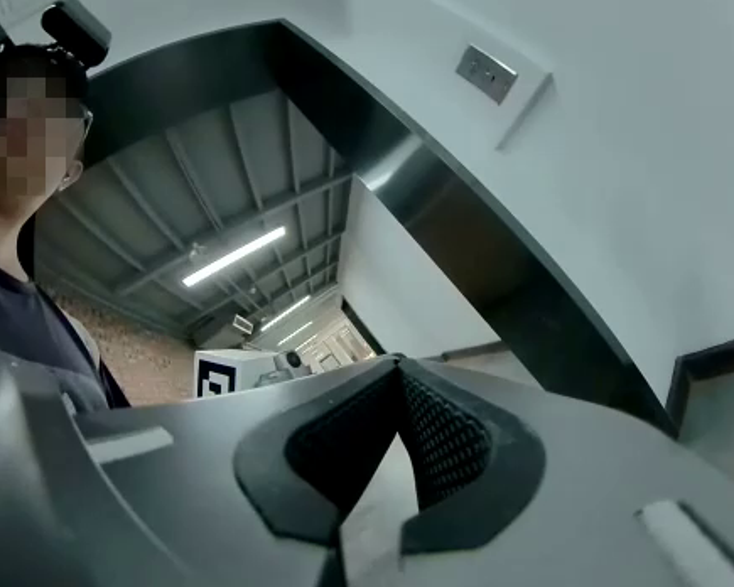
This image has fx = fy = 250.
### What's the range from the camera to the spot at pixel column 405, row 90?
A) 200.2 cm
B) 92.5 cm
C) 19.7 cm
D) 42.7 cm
B) 92.5 cm

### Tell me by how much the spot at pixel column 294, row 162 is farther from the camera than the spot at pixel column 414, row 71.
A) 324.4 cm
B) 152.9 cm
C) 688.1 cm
B) 152.9 cm

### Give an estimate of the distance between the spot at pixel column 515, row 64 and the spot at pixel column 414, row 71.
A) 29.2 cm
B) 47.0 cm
B) 47.0 cm

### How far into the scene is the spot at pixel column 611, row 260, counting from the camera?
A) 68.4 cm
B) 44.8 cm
A) 68.4 cm

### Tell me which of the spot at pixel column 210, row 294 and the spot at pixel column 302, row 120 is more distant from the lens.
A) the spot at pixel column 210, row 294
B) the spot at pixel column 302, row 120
A) the spot at pixel column 210, row 294

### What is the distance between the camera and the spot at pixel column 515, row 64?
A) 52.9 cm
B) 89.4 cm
A) 52.9 cm

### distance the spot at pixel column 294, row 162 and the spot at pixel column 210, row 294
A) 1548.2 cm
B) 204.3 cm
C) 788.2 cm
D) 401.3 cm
B) 204.3 cm

